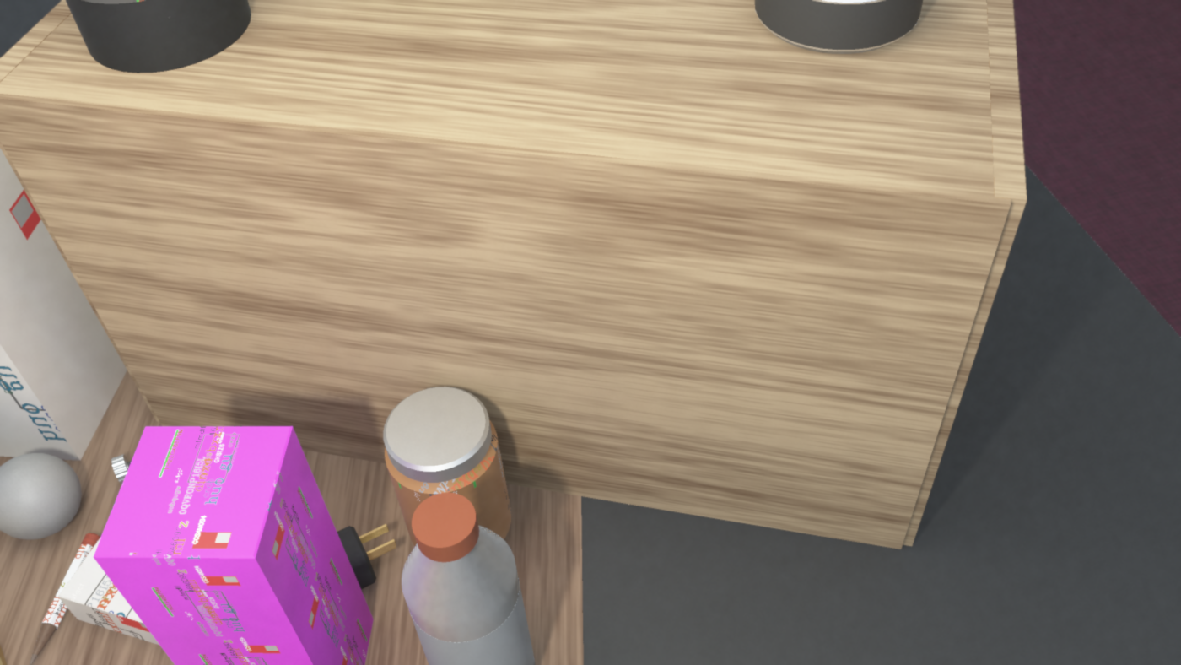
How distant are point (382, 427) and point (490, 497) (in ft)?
0.340

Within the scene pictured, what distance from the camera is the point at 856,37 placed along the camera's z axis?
1.701 ft

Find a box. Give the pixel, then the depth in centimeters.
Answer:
[233,551], 45.2 centimeters

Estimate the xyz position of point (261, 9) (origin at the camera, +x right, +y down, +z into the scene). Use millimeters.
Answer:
(-183, -180, 587)

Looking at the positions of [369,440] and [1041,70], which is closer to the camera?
[369,440]

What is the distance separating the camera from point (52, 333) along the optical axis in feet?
2.274

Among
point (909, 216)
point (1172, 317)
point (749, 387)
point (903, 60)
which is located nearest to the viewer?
point (909, 216)

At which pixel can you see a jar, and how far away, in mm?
(446,455), 589 mm

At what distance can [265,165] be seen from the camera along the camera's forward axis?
53.3 cm

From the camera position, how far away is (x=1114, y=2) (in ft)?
8.614

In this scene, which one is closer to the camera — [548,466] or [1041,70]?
[548,466]

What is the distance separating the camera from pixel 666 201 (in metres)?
0.490

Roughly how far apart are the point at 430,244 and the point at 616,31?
14.8 cm

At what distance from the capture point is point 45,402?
68.9 cm

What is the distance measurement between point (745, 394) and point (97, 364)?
0.465 metres

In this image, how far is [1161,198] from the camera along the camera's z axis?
2131 mm

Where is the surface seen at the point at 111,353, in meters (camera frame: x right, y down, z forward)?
(-0.346, 0.015, 0.764)

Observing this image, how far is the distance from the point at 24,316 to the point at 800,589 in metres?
0.510

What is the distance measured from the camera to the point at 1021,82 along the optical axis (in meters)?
2.421
